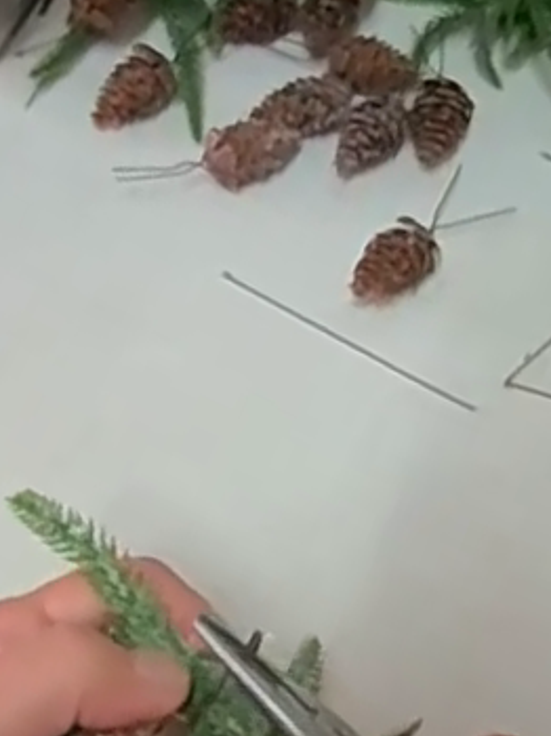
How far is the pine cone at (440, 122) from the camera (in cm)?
45.9
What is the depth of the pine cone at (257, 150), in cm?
44.8
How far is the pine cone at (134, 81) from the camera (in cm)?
45.5
